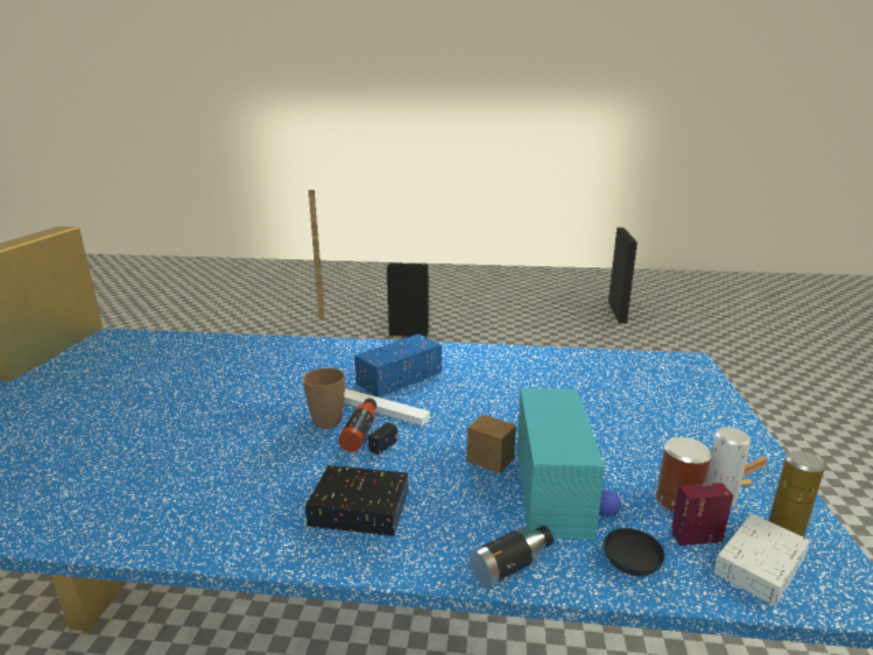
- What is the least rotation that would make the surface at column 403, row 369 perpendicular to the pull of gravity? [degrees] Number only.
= 90
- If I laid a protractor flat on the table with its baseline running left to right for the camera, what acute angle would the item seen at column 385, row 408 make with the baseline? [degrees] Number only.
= 28
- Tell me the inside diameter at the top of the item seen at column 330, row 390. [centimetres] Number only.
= 8.2
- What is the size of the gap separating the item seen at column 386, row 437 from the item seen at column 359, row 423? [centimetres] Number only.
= 1.1
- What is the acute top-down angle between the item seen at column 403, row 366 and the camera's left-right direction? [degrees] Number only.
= 41
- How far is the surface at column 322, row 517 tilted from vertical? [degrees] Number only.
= 0
